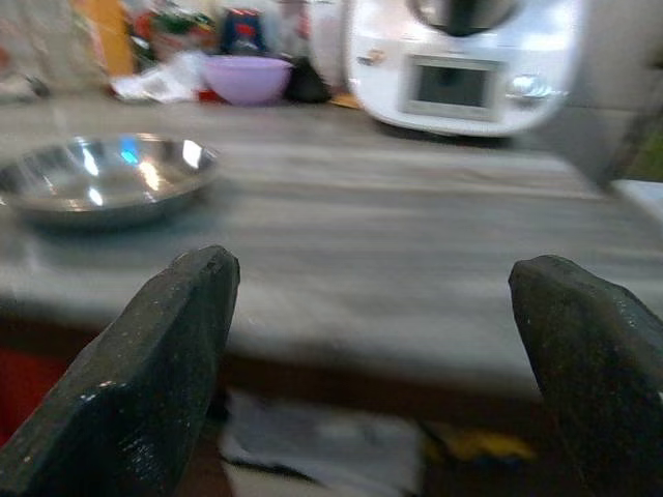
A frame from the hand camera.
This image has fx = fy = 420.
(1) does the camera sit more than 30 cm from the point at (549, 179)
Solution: yes
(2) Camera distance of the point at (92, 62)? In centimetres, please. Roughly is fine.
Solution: 79 cm
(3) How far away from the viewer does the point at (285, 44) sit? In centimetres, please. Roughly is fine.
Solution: 77 cm
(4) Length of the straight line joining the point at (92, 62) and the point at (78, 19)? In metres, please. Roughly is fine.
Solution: 0.07 m
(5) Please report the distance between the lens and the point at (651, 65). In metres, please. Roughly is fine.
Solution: 0.78 m
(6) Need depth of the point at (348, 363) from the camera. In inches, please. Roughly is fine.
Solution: 8 in
